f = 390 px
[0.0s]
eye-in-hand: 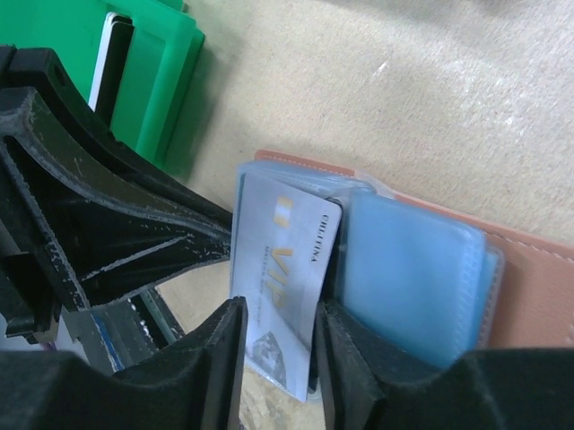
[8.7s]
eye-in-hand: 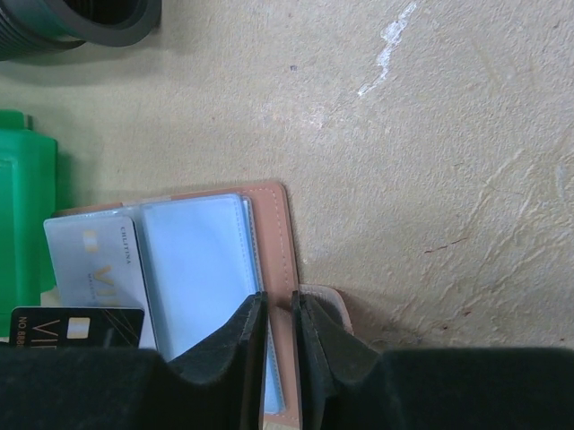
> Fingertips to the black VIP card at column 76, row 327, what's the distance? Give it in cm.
10.1 centimeters
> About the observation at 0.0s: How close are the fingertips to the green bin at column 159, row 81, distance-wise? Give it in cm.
13.3 centimeters
